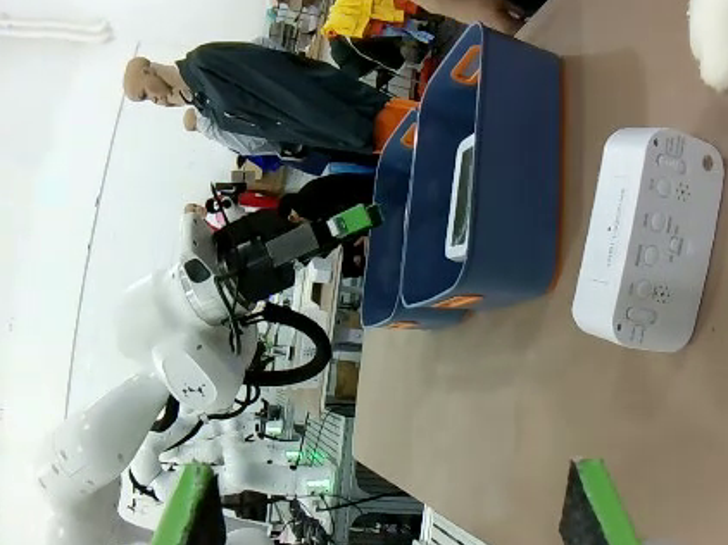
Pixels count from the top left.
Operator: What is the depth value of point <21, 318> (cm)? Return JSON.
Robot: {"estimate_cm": 422.7}
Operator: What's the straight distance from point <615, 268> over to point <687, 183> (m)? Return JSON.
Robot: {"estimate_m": 0.071}
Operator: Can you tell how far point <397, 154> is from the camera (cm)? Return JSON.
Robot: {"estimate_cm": 92.2}
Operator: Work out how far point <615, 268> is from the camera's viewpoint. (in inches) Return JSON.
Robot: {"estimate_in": 13.7}
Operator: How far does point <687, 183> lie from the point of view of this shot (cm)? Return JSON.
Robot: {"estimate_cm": 34.3}
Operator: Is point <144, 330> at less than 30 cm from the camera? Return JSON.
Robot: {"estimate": false}
